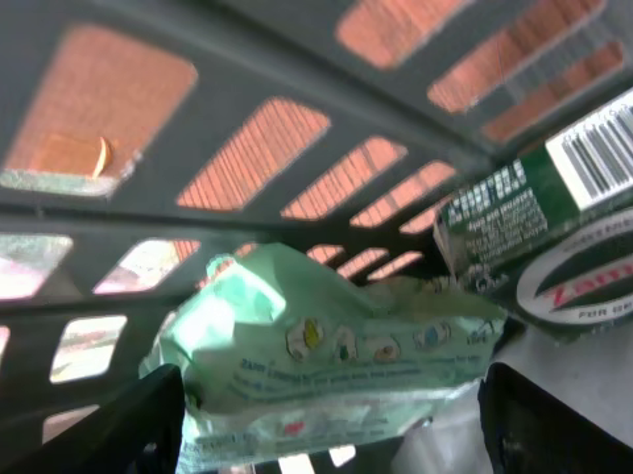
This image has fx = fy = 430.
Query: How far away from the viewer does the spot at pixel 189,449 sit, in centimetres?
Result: 9.8
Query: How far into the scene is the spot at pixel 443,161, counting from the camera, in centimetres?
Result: 8.9
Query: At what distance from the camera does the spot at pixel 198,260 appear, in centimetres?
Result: 8.9
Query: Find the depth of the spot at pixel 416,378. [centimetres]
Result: 11.6
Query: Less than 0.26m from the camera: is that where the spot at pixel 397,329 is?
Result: Yes
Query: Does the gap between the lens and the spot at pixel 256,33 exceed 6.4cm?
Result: No
